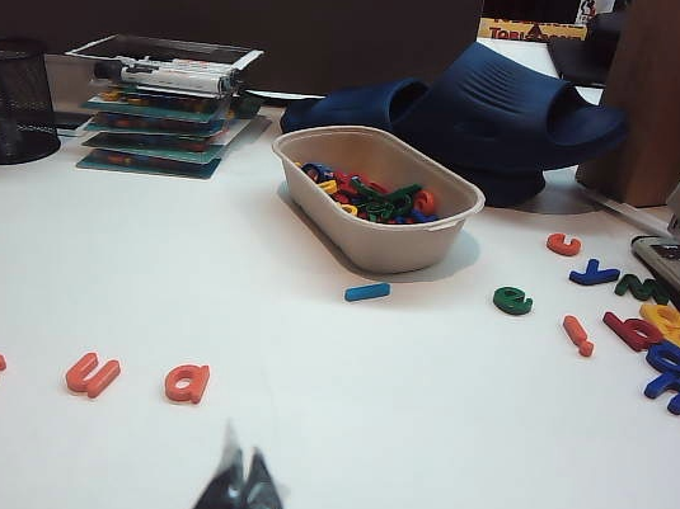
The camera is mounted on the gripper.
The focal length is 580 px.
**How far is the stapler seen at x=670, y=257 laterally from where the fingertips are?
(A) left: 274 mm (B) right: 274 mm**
(B) right: 274 mm

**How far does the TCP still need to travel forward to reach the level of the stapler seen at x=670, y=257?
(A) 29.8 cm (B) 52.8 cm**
(A) 29.8 cm

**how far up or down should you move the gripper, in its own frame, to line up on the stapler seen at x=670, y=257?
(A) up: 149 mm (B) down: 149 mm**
(B) down: 149 mm

